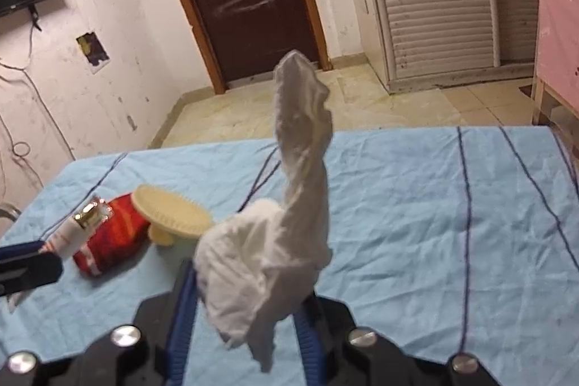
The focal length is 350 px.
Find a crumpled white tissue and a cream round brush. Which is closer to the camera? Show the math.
Crumpled white tissue: at (276, 252), depth ~ 9.2 cm
Cream round brush: at (172, 210), depth ~ 25.2 cm
Comparison: 9.2 < 25.2
Answer: crumpled white tissue
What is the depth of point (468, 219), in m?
0.187
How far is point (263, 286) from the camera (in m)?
0.092
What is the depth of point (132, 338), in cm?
7.5
